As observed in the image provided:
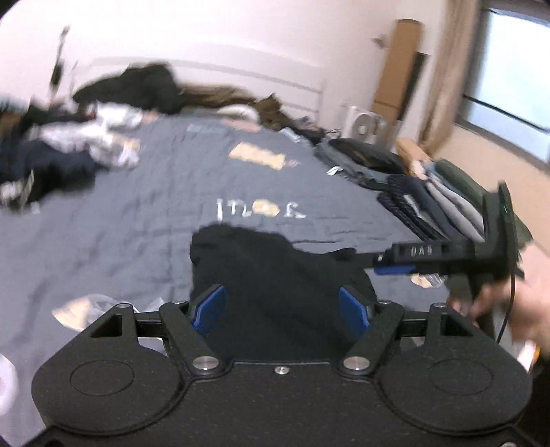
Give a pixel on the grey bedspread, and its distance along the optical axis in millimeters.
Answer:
(138, 213), 412 millimeters

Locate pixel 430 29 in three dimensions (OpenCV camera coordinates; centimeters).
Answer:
(103.1, -137.2, 115.2)

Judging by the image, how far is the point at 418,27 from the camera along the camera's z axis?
4.269 ft

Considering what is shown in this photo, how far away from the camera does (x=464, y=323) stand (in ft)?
0.238

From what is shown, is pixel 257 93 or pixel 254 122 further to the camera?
pixel 257 93

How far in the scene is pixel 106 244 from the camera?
12.76 inches

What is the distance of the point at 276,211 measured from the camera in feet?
1.735

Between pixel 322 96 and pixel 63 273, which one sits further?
pixel 322 96

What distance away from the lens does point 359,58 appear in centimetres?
184.0

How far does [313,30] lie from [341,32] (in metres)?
0.284

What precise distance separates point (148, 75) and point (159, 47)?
1.021 feet

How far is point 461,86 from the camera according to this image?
130.7 centimetres

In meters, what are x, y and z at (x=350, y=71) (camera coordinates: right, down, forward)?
(0.590, -1.343, 1.866)

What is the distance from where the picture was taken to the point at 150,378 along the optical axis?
0.164 ft

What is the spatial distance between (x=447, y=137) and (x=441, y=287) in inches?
61.20

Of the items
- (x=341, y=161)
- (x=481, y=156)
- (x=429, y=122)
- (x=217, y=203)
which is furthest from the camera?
(x=429, y=122)

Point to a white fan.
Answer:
(361, 127)

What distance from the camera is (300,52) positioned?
162.0cm

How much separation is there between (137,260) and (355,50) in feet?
7.567

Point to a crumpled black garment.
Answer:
(275,272)
